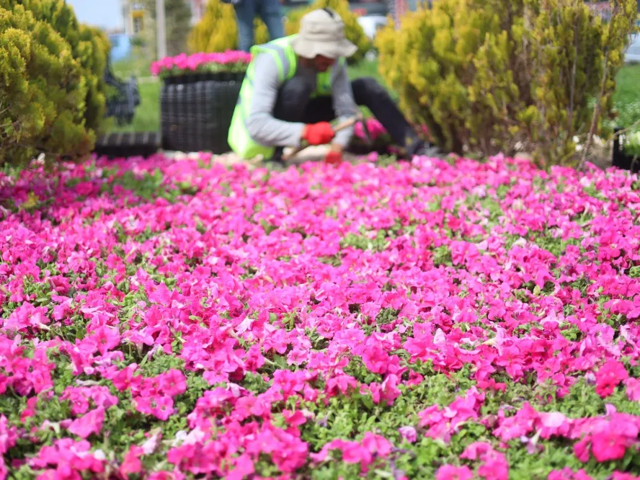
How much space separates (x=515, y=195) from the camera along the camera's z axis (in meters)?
4.44

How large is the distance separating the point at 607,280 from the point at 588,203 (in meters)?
1.04

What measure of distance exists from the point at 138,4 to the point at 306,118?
22.1 m

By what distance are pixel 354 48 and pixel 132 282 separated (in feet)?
10.5

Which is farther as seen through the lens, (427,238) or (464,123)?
(464,123)

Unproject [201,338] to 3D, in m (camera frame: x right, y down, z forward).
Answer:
(-0.42, 0.35, 2.65)

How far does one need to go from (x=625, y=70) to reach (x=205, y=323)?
3837 mm

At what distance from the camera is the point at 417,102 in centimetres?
619

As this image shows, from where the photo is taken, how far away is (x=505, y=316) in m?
2.89

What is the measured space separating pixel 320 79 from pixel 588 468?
4369 millimetres

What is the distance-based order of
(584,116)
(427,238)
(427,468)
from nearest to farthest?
(427,468)
(427,238)
(584,116)

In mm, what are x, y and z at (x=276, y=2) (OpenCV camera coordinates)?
(-468, -2544, 7946)

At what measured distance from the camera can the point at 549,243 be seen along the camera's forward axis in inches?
147

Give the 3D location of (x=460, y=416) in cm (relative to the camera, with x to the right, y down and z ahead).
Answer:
(42, 54, 226)

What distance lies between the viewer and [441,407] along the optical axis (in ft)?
7.65

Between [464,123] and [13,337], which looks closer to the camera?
[13,337]

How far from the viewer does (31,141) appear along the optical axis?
4.31 metres

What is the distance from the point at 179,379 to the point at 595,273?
1885 millimetres

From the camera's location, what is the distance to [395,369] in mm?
2515

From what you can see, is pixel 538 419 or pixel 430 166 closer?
pixel 538 419

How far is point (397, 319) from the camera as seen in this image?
9.52ft

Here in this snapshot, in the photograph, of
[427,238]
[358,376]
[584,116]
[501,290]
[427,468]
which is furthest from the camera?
[584,116]

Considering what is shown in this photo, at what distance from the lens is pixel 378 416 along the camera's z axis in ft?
7.75
